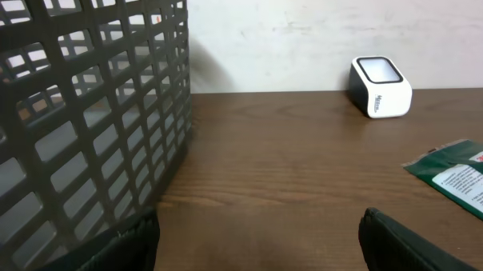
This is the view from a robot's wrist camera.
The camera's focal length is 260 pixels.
Measured at the fingertips, my distance to the packet is 36.3 cm.
